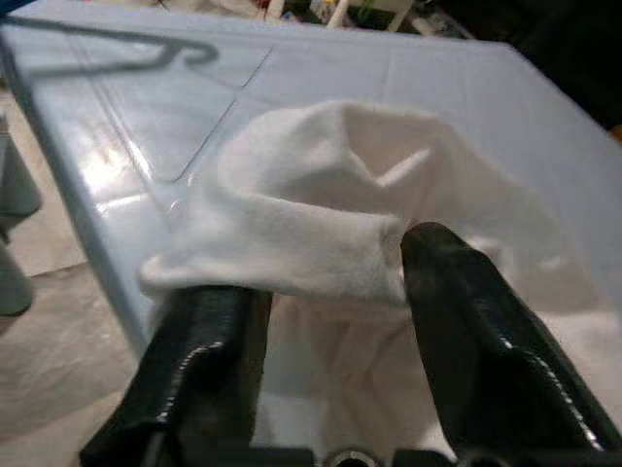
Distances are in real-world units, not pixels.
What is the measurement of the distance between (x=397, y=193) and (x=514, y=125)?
18.36 inches

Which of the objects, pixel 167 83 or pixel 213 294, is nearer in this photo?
pixel 213 294

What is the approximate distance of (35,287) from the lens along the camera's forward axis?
842mm

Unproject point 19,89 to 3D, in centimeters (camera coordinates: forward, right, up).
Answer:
(21.1, -15.5, 7.4)

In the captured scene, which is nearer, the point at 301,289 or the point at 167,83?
the point at 301,289

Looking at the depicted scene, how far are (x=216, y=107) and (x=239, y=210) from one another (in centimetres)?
21.1

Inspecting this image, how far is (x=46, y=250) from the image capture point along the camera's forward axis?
0.89m

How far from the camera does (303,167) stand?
8.6 centimetres

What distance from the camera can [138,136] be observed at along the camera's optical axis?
0.22 metres

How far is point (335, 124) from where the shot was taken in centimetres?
9.1

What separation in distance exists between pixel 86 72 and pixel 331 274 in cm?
23.0

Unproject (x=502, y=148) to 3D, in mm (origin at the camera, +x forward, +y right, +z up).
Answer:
(433, 212, 88)

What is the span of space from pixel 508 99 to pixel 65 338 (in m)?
0.92

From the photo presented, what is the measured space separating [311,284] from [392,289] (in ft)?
0.06

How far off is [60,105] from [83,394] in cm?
75.5

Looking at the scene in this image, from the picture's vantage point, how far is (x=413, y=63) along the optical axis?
0.46m

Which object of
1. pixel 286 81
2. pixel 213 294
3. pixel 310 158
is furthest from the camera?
pixel 286 81

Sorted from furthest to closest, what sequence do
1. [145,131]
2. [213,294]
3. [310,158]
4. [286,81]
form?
[286,81]
[145,131]
[310,158]
[213,294]

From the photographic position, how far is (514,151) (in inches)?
17.45

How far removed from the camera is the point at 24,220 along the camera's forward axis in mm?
909

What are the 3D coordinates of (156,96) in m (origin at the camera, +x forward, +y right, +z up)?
(0.245, -0.095, 0.082)

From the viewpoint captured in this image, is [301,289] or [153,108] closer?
[301,289]

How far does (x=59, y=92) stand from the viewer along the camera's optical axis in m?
0.21
